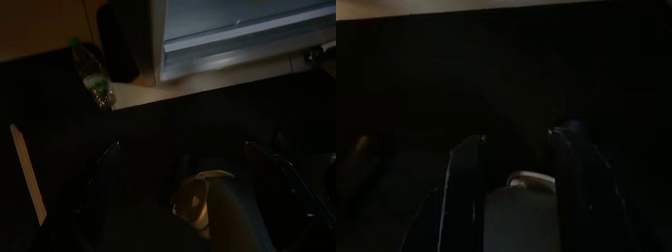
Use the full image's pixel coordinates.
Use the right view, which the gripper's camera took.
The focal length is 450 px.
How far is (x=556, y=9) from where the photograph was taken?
65.1 centimetres

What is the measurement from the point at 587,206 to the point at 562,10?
60.4 centimetres

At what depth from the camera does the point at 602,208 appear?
80 mm

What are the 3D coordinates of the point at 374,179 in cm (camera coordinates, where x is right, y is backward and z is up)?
(-20.6, -71.2, -8.4)

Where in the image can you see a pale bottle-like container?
[519,249]

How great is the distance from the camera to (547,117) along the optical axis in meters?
0.676

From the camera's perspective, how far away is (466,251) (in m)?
0.074

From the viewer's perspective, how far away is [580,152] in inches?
3.70

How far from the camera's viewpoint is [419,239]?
7.6 cm

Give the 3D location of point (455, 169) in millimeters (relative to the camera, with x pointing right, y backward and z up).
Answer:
(-10, -91, -9)

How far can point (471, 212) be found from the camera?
0.080 metres

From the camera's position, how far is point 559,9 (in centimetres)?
65.1
